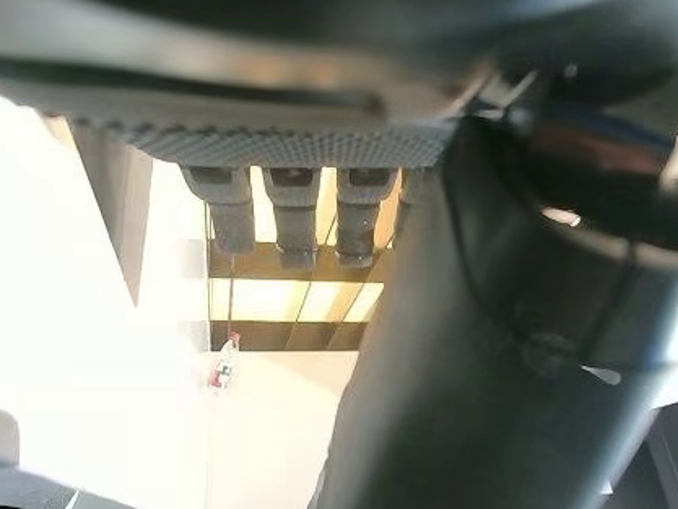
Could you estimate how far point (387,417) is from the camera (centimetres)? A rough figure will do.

7

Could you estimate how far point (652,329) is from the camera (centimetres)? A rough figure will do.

5

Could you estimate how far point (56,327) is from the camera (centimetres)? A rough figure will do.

13

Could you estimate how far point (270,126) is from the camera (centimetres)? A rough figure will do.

7

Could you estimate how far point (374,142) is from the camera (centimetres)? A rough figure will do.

7

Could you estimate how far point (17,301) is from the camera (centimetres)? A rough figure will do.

11

